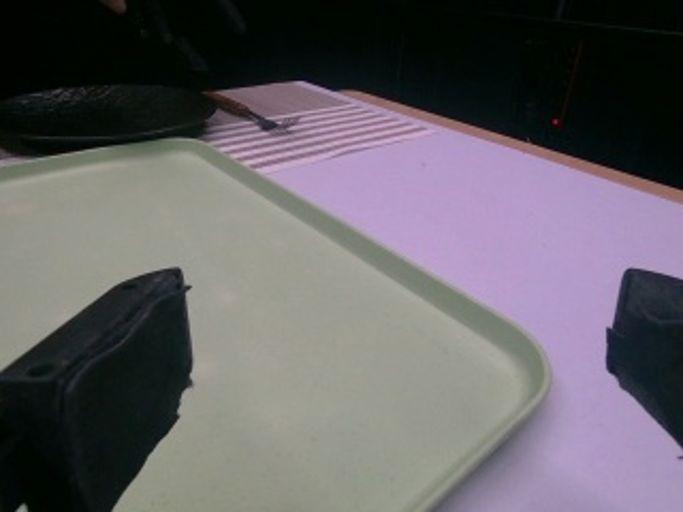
[request] What's the depth of the spot at pixel (x=472, y=353) in this frame in metres?
[reply] 0.207 m
[request] distance camera the spot at pixel (x=637, y=210)
Use metres.
[reply] 0.357 m
[request] So how far away from us is the spot at pixel (x=26, y=176) in this picture in metres?
[reply] 0.356 m
[request] What's the depth of the spot at pixel (x=579, y=180) in this frame in metres?
[reply] 0.406 m
[request] Which lies at the greater depth: the spot at pixel (x=609, y=193) or the spot at pixel (x=35, y=464)?
[reply] The spot at pixel (x=609, y=193)
[request] what is distance of the spot at pixel (x=647, y=169) to the camera
Use metres.
[reply] 1.411 m
